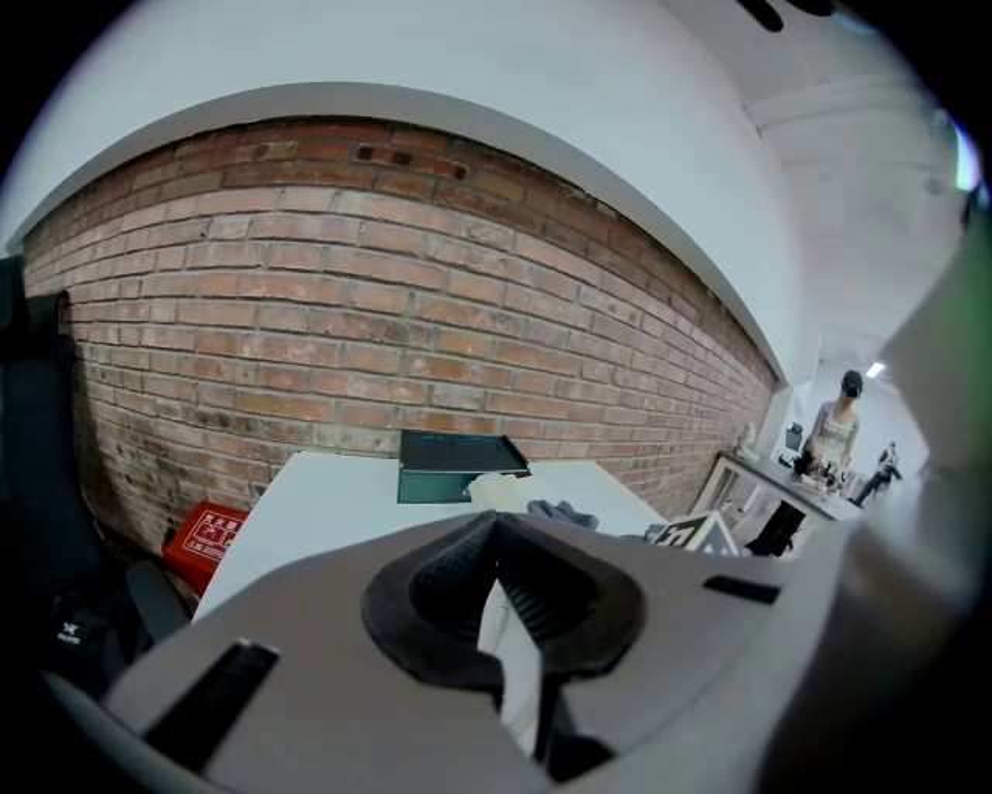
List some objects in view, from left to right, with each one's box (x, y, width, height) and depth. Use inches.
1. white table: [195, 451, 470, 168]; 12.5 in
2. dark green tray box: [398, 431, 131, 73]; 15.4 in

